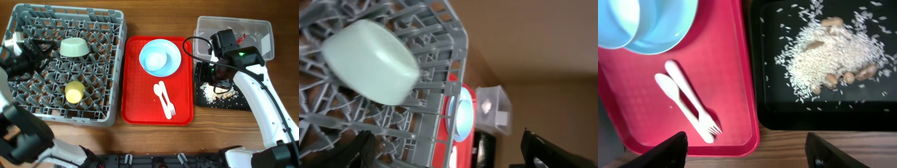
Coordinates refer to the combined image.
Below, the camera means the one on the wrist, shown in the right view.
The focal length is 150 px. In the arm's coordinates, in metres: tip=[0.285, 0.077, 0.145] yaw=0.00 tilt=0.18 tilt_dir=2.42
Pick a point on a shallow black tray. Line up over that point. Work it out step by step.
Shallow black tray: at (785, 108)
Where the gripper would land: (758, 82)
Error right in the image ≈ 0.043 m
Error up in the image ≈ -0.052 m
Image right, in the arm's axes = (cos(yaw), sin(yaw)) = (cos(0.00), sin(0.00)) = (1.000, 0.000)
Image up, in the arm's axes = (-sin(yaw), cos(yaw)) = (0.000, 1.000)
Move = error right × image right + error up × image up = 0.043 × (1.000, 0.000) + (-0.052) × (0.000, 1.000) = (0.043, -0.052) m
Goal = tip + move = (0.285, 0.077) + (0.043, -0.052) = (0.328, 0.025) m
Distance to move = √(0.043² + (-0.052)²) = 0.067 m
Lined up already (within 0.02 m)? 0.067 ≥ 0.02, so no
